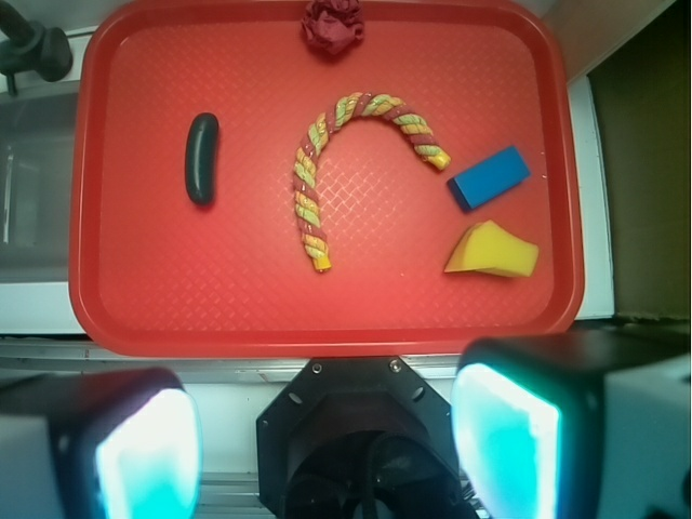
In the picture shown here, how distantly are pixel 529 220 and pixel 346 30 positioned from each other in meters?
0.216

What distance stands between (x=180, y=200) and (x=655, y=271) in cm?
39.1

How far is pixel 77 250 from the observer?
0.276 metres

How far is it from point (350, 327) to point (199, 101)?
22.7 centimetres

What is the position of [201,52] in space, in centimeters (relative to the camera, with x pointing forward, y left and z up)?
(29.7, 11.0, 18.3)

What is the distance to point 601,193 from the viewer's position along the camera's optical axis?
30.6cm

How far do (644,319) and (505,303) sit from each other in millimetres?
121

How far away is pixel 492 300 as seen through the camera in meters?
0.290

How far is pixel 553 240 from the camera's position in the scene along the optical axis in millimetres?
294

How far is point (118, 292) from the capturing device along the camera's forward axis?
286 millimetres

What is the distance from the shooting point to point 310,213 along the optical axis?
0.281 m

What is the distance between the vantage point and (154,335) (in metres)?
0.280

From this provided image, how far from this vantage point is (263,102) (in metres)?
0.296

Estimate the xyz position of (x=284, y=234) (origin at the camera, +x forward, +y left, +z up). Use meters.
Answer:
(0.290, 0.035, 0.025)

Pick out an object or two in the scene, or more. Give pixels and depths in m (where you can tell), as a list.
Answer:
- blue rectangular block [489,178]: 0.285 m
- twisted multicolour rope [306,170]
- crumpled red cloth [332,26]: 0.273 m
- red plastic tray [109,314]: 0.284 m
- green sponge [492,252]: 0.270 m
